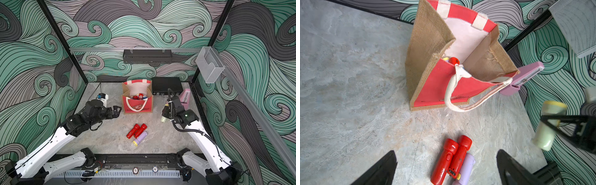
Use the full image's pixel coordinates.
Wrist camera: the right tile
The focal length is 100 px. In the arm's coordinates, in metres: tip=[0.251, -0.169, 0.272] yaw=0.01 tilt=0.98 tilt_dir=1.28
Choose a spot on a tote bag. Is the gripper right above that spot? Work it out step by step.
Tote bag: at (433, 86)
Going straight down, the gripper lands at: (410, 149)
Offset right in the picture ~ 0.015 m
Offset up in the picture ~ 0.127 m
Picture right, in the arm's axes = (cos(yaw), sin(yaw)) = (cos(0.01), sin(0.01)) = (1.000, 0.010)
Picture up, in the arm's axes = (-sin(yaw), cos(yaw)) = (-0.010, 1.000)
Move = offset right * picture right + offset up * picture up = 0.015 * (1.000, 0.010) + 0.127 * (-0.010, 1.000) = (0.014, 0.127) m
Target = tip + move = (0.251, -0.169) + (0.014, 0.127) = (0.265, -0.042) m
Distance to move = sqrt(0.014**2 + 0.127**2) = 0.128 m
Lined up (within 0.02 m)? 0.128 >= 0.02, so no
